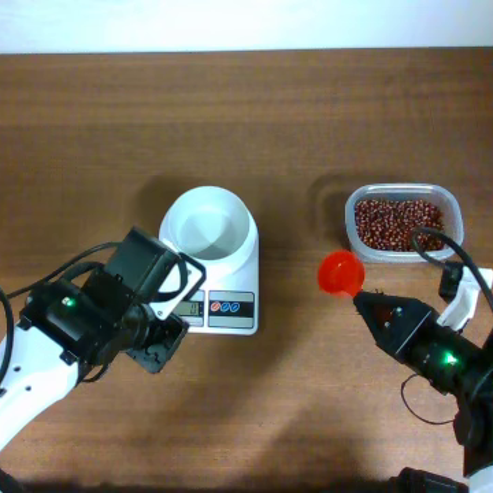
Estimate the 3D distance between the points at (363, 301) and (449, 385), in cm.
14.1
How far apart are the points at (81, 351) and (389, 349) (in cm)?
33.7
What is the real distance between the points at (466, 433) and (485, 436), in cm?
1.5
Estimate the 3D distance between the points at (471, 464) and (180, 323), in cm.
30.6
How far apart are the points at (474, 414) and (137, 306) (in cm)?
33.2
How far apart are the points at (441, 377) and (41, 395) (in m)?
0.409
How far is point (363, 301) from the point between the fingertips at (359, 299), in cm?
1.0
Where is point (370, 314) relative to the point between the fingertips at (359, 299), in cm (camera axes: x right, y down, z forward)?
0.5, 1.5, -2.4
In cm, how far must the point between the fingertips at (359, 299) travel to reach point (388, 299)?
4.0
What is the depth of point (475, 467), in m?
0.547
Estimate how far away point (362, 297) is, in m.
0.745
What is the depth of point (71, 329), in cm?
51.7
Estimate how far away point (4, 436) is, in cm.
47.9
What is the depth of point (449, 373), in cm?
63.3
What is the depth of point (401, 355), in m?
0.657
